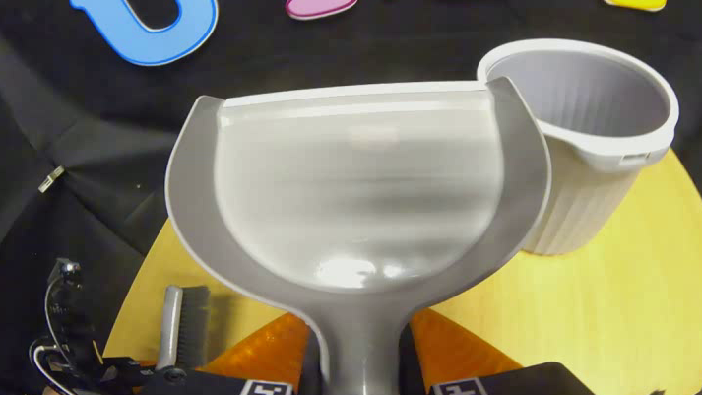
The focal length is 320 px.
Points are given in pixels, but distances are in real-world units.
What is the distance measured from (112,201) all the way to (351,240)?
2.381 feet

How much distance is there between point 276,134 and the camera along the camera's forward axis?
17.9cm

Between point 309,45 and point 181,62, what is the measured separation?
0.22 meters

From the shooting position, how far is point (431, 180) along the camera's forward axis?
0.16 m

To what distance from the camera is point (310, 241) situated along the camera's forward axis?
0.543 feet

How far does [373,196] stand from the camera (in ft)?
0.55

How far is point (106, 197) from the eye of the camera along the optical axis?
1.946 feet

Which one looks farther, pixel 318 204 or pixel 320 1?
pixel 320 1

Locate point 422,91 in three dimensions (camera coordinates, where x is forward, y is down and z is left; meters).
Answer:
(0.168, -0.069, -0.042)

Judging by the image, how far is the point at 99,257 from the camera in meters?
0.54

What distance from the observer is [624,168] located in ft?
0.51

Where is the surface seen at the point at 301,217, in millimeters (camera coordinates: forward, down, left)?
(169, 12, 27)

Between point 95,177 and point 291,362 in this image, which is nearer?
point 291,362

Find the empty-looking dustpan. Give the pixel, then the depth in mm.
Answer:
[357,197], 168 mm

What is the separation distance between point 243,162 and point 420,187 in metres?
0.10

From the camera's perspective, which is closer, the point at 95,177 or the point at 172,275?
the point at 172,275

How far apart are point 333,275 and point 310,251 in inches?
0.74

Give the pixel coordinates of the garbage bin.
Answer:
(589, 138)

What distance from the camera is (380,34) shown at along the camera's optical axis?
37.0 centimetres
